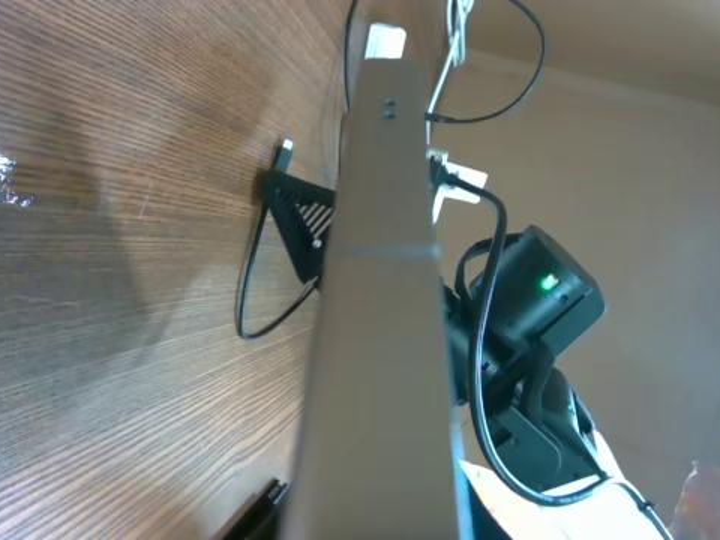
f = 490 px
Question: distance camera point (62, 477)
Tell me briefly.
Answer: 24.8 cm.

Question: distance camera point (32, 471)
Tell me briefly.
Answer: 22.7 cm.

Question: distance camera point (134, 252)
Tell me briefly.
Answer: 24.9 cm.

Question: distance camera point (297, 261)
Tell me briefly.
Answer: 31.9 cm.

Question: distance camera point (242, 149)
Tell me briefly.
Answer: 31.5 cm.

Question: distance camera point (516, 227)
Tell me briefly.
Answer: 92.3 cm.

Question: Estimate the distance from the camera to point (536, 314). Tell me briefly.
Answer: Close to 29.6 cm.

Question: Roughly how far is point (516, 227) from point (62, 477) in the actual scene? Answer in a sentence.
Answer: They're about 83.2 cm apart.

